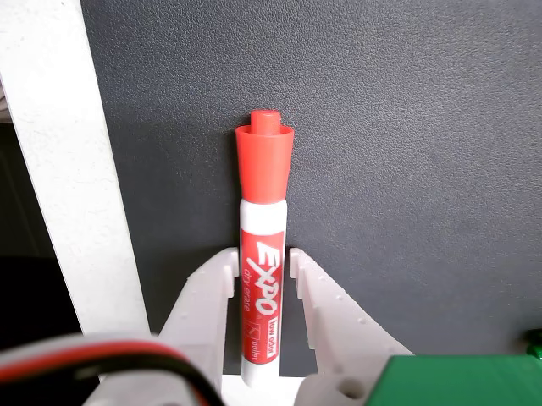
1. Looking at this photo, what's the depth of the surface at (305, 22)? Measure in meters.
0.087 m from the camera.
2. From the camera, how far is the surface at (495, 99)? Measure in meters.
Approximately 0.097 m.
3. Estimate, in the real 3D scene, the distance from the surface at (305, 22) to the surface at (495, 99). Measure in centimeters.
Straight line: 9.8 cm.
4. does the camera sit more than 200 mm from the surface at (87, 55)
no
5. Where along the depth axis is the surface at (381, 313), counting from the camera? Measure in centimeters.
The camera is 15.0 cm from the surface at (381, 313).
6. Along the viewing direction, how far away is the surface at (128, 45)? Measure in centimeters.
The surface at (128, 45) sits about 9.0 cm away.
